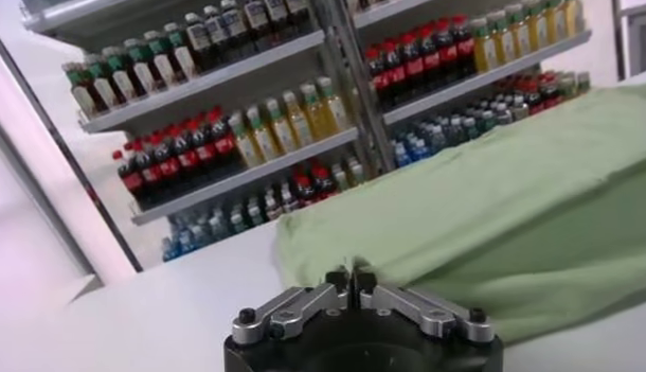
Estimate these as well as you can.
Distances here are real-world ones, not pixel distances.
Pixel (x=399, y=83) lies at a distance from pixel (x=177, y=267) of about 108.7 cm.
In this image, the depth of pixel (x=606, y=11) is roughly 127.8 cm.
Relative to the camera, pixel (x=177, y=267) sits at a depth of 48.6 cm.
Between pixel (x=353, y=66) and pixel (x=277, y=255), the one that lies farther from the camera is pixel (x=353, y=66).
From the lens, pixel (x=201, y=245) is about 135.6 cm away.
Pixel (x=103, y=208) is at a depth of 118.9 cm.
